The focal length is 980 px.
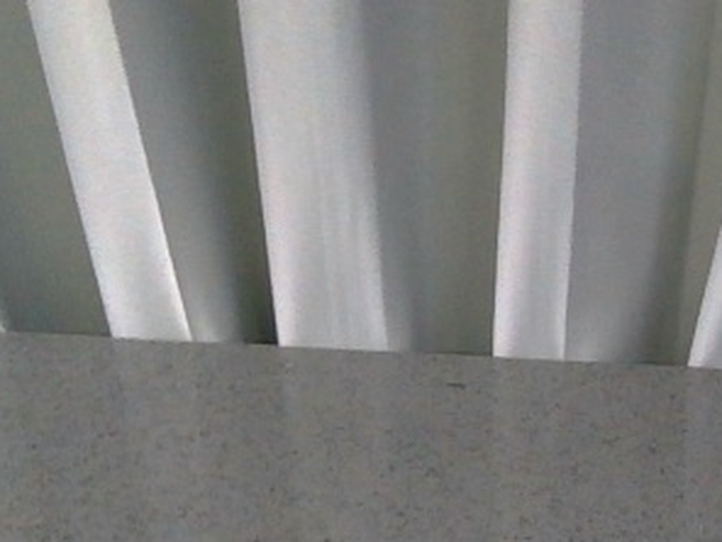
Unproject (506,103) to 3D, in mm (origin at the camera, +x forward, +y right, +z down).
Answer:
(588, 87, -98)

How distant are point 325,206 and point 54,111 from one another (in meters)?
0.173

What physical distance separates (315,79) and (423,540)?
0.275m

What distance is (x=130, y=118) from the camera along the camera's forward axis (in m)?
0.628

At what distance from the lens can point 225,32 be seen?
63.2 centimetres

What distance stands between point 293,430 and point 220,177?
0.602ft

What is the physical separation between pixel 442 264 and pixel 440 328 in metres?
0.050

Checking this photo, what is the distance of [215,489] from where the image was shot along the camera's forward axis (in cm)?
54.7

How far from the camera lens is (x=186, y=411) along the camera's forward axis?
62.2cm

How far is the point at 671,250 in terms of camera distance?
2.125 ft

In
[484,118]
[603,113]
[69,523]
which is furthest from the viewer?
[484,118]

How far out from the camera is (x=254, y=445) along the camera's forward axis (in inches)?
23.00

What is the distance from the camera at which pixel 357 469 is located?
0.555 meters

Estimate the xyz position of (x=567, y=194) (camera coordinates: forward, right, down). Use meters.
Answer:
(0.594, 0.126, -0.047)

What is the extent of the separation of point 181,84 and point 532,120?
0.216 m

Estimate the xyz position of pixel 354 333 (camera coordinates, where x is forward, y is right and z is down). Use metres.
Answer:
(0.678, -0.003, 0.043)

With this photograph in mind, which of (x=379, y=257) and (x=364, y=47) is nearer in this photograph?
(x=364, y=47)

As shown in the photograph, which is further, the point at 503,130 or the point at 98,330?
the point at 98,330

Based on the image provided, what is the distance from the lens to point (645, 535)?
0.485 meters

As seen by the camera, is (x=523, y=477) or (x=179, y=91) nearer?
(x=523, y=477)

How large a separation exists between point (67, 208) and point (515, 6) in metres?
0.337

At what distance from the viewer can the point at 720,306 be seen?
0.616 metres

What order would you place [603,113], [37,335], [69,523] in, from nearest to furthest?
[69,523] → [603,113] → [37,335]
